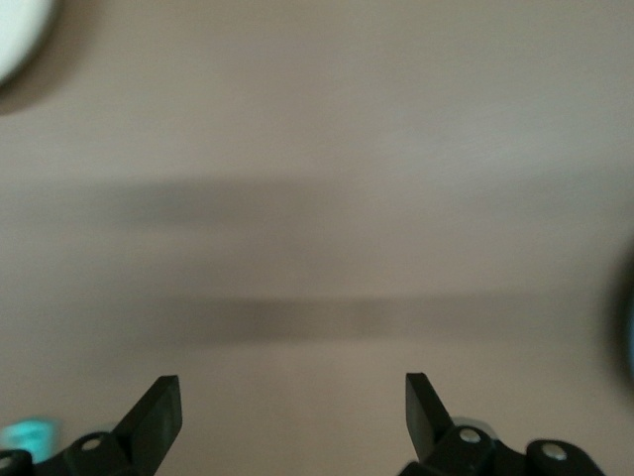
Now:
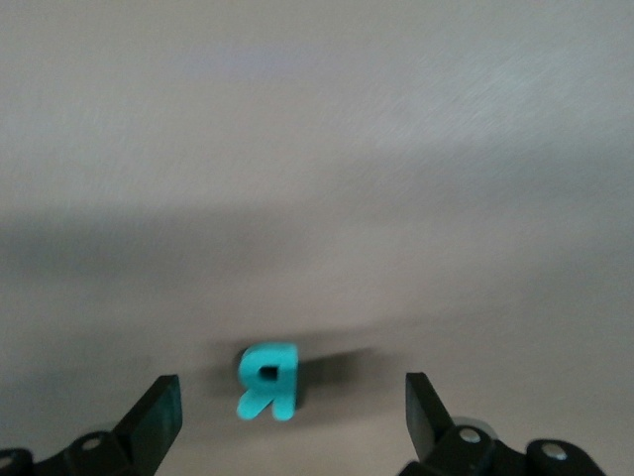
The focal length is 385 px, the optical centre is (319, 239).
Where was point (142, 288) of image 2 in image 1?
out of view
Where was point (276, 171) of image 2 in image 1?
[48, 323]
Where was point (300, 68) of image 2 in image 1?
[61, 270]
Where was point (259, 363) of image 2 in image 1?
[26, 431]
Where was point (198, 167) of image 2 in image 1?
[3, 315]
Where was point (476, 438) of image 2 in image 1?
on the gripper
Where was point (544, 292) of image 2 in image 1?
[206, 414]
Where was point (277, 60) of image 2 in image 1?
[49, 264]
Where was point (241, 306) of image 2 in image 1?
[25, 394]
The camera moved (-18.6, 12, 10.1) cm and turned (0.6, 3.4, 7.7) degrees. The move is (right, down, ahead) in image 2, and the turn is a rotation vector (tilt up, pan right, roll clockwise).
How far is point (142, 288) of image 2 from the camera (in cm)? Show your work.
Same point in image 1: out of view, so can't triangulate
Depth by eye ≈ 16.9 cm
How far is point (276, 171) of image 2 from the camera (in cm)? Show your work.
Same point in image 1: (48, 323)
Lens distortion: small
With the camera's turn undone = (48, 323) rotated by (-0.6, -3.4, -7.7) degrees = (26, 370)
Shift in x = 26 − 276 = -250 px
Pixels from centre = 26 − 319 = -293 px
Depth = (focal length × move right − pixels from centre × move ahead) ÷ shift = (385 × (-18.6) − (-293) × 10.1) ÷ (-250) = (-7161 − (-2959.3)) ÷ (-250) = -4201.7 ÷ (-250) = 16.8 cm
